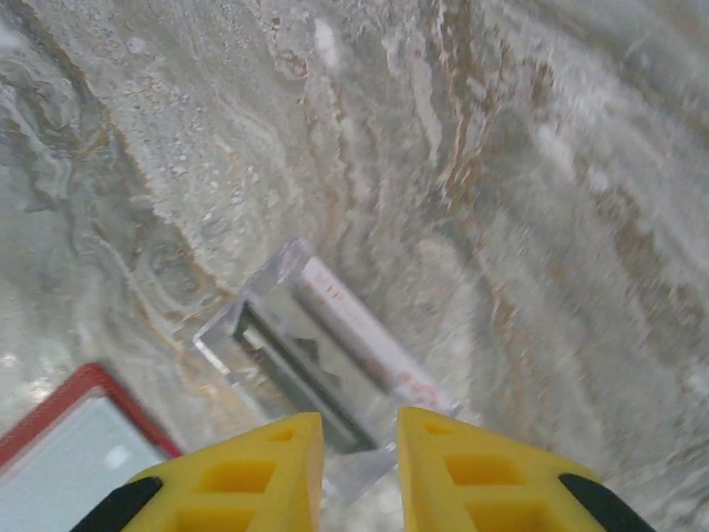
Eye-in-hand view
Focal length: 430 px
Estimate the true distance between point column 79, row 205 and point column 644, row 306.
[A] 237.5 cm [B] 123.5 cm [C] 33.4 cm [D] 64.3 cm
[C] 33.4 cm
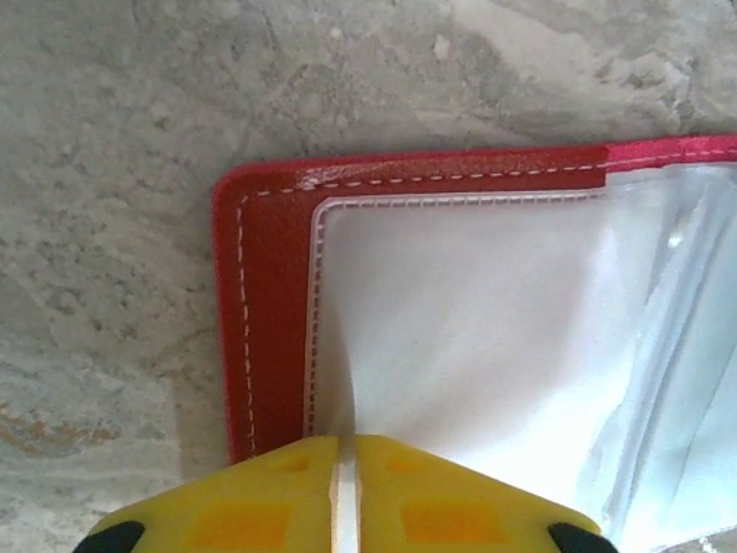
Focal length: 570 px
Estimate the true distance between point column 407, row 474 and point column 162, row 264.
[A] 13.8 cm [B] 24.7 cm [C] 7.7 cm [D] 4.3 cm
[D] 4.3 cm
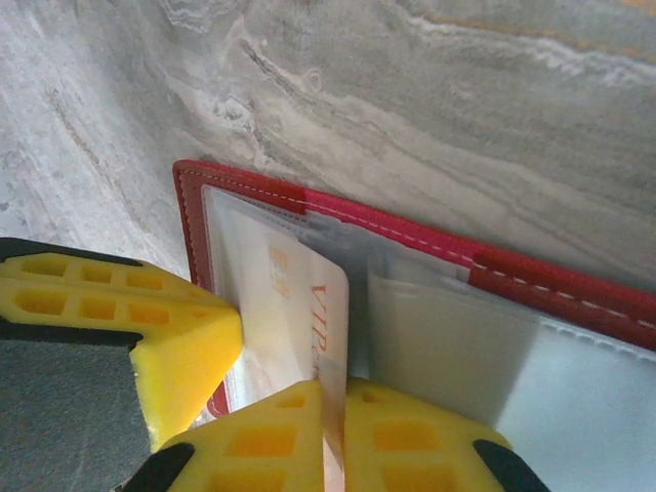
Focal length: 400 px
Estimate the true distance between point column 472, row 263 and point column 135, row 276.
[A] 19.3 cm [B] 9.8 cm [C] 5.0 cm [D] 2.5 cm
[B] 9.8 cm
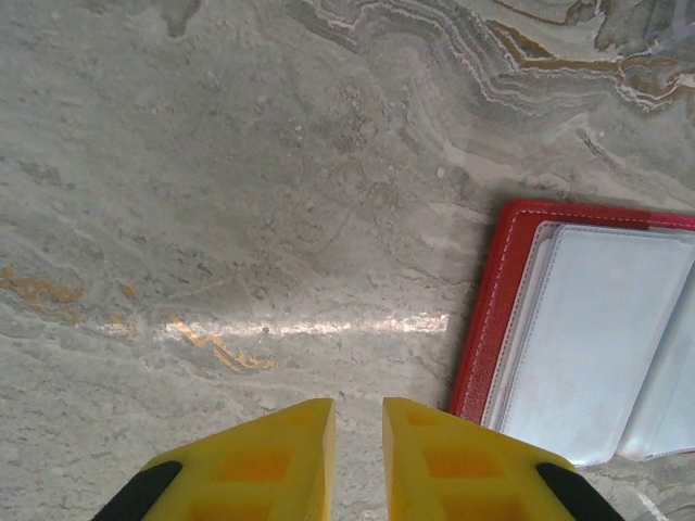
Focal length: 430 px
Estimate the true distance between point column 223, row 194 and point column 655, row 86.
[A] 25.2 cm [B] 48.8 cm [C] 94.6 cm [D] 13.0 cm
[D] 13.0 cm
